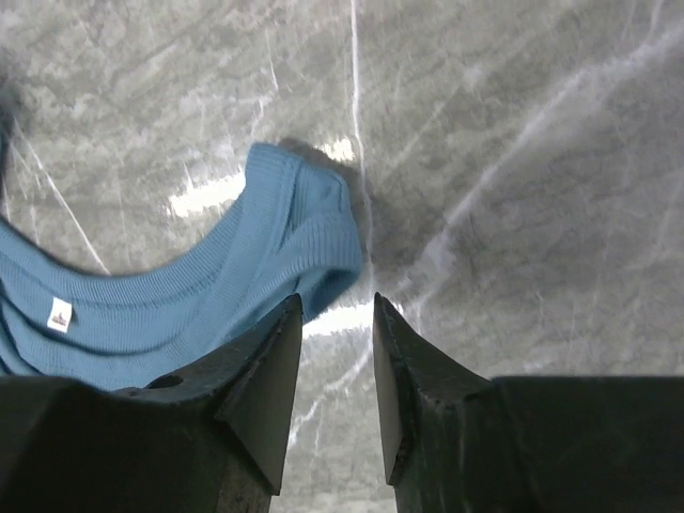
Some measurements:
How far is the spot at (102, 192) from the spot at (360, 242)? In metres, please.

~0.120 metres

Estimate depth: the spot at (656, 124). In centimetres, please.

~13.9 centimetres

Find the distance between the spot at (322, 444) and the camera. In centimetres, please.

~20.5 centimetres

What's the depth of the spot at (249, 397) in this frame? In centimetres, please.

~8.0 centimetres

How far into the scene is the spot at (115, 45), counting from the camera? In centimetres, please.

~16.8 centimetres

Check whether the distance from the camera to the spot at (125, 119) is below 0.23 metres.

yes

